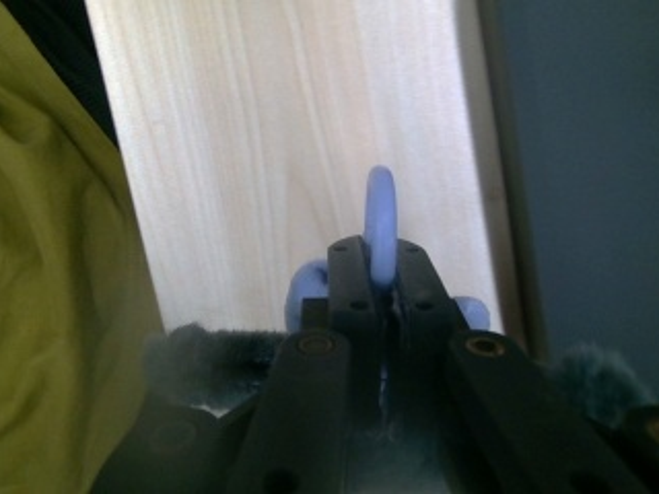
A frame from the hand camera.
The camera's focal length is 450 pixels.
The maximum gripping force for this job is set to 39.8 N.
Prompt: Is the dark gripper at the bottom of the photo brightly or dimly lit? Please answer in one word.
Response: Dimly

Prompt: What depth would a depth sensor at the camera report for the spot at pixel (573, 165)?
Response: The spot at pixel (573, 165) is at a depth of 173 mm.

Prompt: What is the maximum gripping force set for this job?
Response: The maximum gripping force is set to 39.8 N.

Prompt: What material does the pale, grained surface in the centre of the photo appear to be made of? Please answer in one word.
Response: Wood

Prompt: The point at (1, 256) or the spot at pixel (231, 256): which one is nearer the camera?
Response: Between the point at (1, 256) and the spot at pixel (231, 256), the one more in the foreground is the spot at pixel (231, 256).

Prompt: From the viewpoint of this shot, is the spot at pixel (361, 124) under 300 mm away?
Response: yes

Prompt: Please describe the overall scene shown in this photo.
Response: A dark gripper extends from the bottom of the view, with a smooth periwinkle-blue object at its jaws. Behind it is a pale surface with visible wood grain, with yellow-green fabric to the left and a plain, dark blue-grey area to the right. Some fuzzy, grey-blue material is also visible near the lower part of the view.

